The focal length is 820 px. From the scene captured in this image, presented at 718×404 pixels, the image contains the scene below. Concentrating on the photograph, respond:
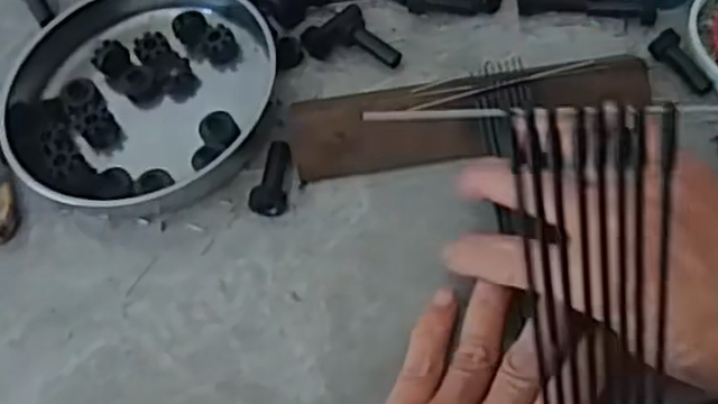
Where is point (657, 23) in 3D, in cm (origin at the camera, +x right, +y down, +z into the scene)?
(16.8, -10.0, 43.7)

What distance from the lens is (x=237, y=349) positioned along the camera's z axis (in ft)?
1.279

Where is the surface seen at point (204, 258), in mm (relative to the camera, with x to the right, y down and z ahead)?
(-73, 26, 412)

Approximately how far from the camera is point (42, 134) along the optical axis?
0.447m

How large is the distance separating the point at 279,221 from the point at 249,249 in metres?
0.020

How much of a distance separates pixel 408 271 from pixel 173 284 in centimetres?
11.2

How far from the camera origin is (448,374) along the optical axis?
352 mm

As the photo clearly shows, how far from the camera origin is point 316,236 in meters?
0.410

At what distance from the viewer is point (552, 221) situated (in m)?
0.342

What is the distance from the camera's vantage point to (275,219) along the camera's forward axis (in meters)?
0.417

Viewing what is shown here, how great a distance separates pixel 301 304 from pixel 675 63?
0.230 meters

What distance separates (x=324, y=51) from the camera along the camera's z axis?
46.0 centimetres

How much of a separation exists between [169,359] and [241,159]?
10.5 cm

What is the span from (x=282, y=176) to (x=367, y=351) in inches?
3.89

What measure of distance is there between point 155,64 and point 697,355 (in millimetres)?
317

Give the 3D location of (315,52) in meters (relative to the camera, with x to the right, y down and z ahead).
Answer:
(-0.024, -0.085, 0.461)

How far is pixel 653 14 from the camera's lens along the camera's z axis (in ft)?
1.421

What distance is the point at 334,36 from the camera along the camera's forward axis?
456 millimetres
